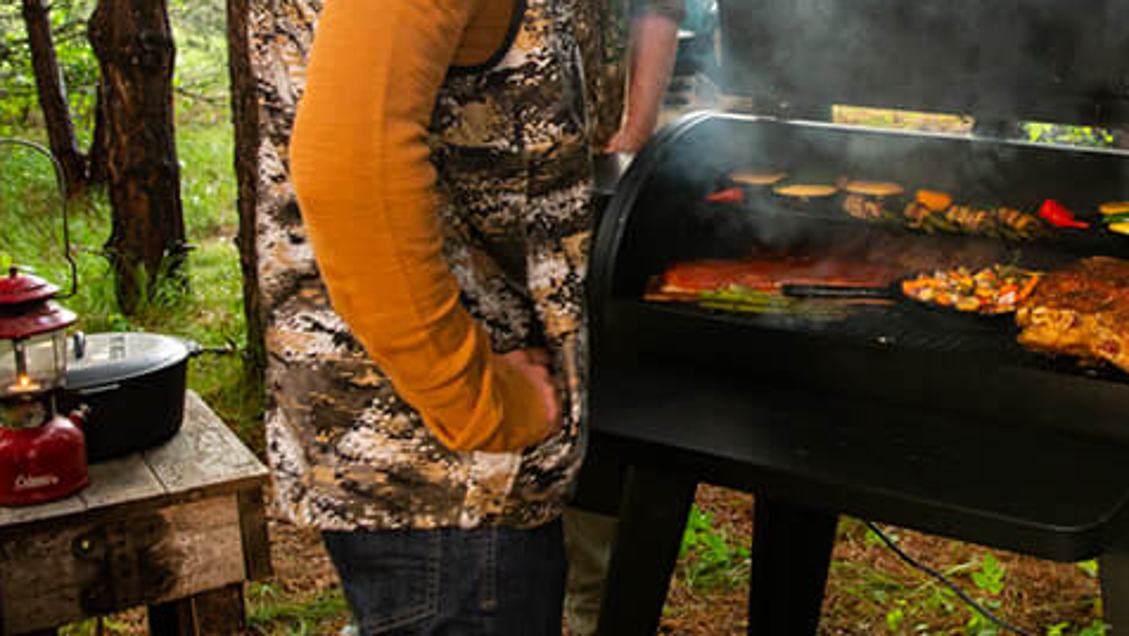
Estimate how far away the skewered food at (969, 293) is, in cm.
241.6
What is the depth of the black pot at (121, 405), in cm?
247.9
